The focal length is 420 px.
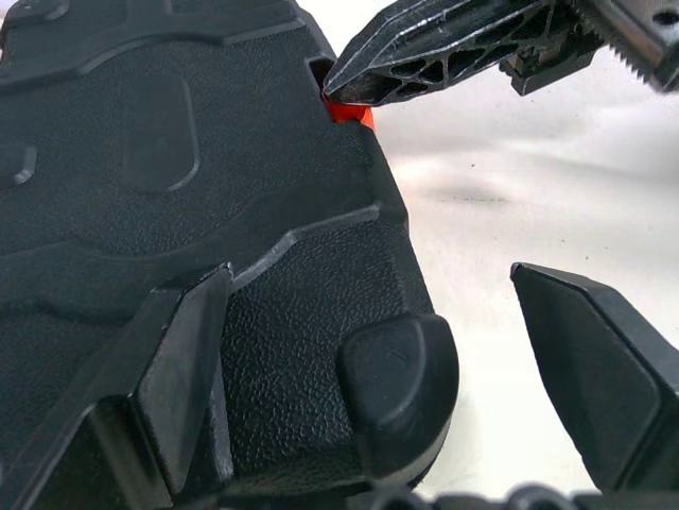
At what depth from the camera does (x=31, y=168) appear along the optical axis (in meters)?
0.135

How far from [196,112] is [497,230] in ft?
0.398

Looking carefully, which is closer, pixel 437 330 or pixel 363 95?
pixel 437 330

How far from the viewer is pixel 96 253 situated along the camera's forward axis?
0.384 feet

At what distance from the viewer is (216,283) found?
0.308ft

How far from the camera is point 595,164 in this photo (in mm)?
183

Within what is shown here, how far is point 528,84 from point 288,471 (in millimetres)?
151

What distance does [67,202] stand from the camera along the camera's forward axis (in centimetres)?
12.8

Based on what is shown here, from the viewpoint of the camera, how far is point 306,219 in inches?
4.79

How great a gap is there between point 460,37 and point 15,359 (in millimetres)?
147

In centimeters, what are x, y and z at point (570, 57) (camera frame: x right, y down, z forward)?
(8.2, -7.0, 14.6)

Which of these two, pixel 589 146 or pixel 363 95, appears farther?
pixel 589 146

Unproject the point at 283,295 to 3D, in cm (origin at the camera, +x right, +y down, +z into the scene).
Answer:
(-1.5, 1.1, 11.0)

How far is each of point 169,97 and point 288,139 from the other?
0.051 m

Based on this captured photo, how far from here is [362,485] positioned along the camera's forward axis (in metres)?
0.092

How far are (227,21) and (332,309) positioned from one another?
138mm

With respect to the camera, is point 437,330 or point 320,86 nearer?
point 437,330

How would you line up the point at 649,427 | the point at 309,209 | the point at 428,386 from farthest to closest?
the point at 309,209 → the point at 428,386 → the point at 649,427

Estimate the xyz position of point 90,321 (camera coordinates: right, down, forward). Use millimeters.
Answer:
(-64, 17, 106)

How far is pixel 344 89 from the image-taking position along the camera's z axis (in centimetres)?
13.3

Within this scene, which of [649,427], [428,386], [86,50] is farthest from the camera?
[86,50]

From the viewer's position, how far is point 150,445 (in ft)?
0.205

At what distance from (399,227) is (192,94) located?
93mm
